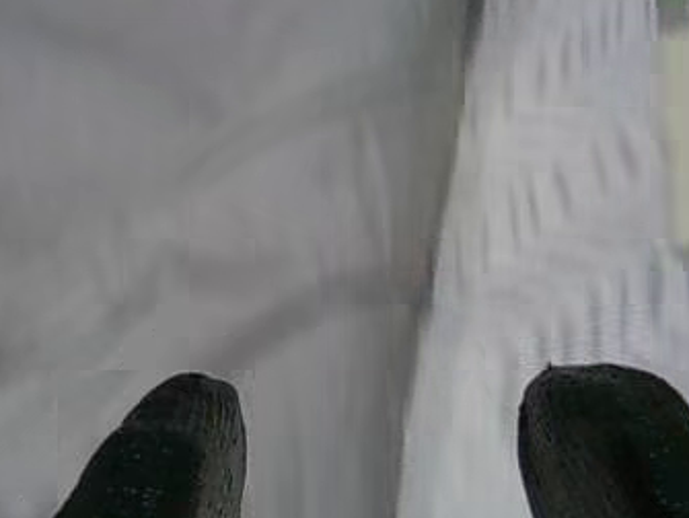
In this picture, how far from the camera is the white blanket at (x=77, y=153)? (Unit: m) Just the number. 0.478
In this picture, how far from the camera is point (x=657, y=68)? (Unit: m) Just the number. 0.427
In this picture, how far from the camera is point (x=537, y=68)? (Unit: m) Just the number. 0.446
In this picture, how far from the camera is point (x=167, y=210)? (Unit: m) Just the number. 0.382
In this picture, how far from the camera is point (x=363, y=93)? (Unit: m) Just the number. 0.395
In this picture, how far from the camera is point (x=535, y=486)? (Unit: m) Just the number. 0.100
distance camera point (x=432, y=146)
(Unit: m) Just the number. 0.409
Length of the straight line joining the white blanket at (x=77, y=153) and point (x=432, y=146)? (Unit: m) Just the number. 0.206
